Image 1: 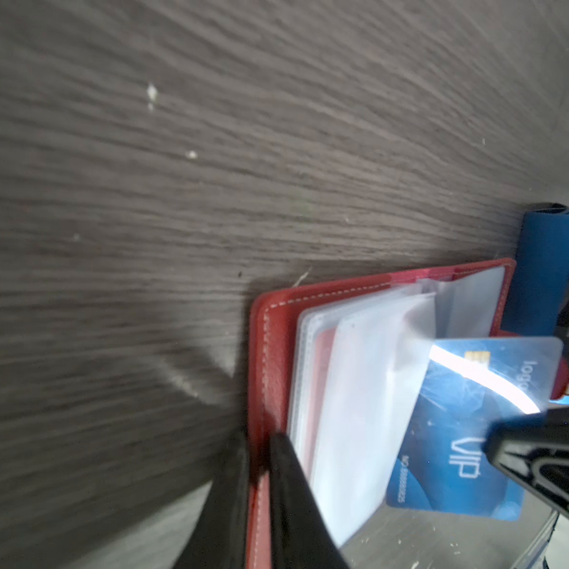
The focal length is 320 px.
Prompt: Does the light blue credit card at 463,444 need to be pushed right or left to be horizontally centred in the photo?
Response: left

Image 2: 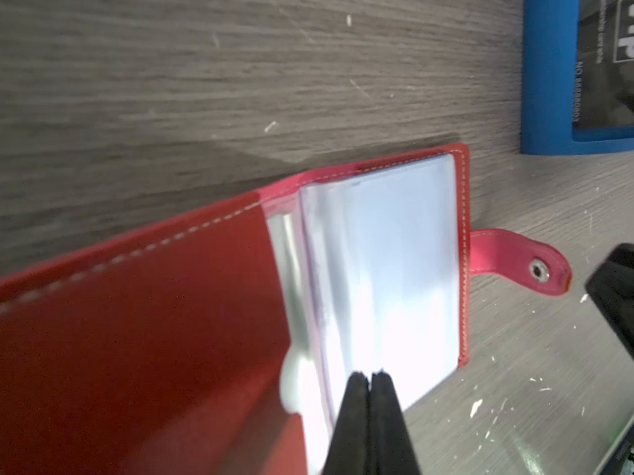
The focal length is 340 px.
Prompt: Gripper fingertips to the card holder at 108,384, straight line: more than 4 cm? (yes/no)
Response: yes

